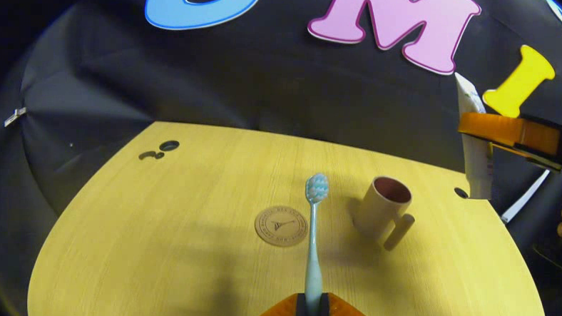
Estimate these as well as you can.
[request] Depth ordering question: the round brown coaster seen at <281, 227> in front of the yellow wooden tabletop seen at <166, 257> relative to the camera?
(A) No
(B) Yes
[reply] A
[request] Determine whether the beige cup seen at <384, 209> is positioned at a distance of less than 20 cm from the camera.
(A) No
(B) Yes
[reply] A
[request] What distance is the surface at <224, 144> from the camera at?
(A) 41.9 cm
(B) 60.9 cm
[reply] B
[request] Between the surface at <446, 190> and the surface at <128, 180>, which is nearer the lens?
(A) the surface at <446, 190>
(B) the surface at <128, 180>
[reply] B
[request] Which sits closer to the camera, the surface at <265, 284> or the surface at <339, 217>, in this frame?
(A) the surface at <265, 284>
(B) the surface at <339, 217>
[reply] A
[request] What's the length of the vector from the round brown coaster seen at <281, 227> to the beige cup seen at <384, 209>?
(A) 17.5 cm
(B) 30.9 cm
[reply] A
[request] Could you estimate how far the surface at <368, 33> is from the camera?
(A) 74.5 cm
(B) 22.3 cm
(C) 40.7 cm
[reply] C
